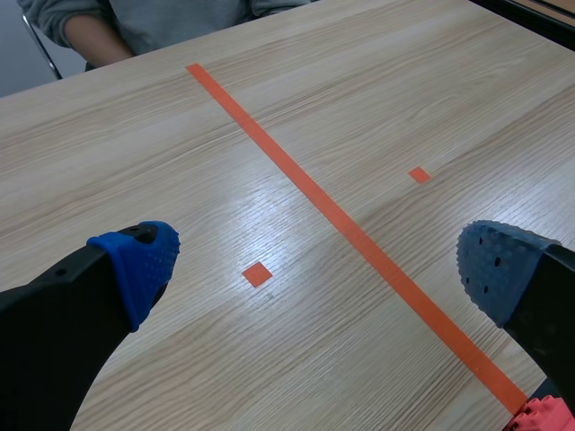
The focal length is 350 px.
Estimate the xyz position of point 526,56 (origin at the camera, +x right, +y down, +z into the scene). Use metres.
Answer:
(0.360, -0.254, 0.534)

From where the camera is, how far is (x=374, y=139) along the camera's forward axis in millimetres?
424

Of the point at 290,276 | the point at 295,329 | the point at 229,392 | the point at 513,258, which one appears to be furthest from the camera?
the point at 290,276

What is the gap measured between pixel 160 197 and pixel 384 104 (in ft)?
0.995

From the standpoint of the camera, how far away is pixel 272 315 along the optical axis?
0.302 meters

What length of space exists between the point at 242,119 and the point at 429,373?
0.339 m

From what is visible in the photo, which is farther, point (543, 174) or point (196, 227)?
point (543, 174)

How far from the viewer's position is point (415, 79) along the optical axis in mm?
493

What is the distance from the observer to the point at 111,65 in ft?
1.609

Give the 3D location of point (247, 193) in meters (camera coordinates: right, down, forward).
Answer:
(-0.046, -0.030, 0.374)

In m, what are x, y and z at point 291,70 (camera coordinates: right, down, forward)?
(0.001, -0.213, 0.495)

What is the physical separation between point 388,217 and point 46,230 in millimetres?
340

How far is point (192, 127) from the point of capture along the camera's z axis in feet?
1.403

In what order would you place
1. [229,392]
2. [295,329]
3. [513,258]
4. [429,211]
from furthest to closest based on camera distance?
[429,211]
[295,329]
[229,392]
[513,258]

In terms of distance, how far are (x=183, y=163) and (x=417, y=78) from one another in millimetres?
343

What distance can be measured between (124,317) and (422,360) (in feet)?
0.858

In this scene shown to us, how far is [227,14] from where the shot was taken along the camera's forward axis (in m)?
0.653

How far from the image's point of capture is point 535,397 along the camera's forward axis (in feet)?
0.892

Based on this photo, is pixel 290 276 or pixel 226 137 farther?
pixel 226 137

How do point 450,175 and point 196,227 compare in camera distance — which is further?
point 450,175

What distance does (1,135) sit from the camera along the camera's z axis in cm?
41.1

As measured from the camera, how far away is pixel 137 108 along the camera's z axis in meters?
0.443

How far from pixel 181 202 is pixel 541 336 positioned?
335 mm
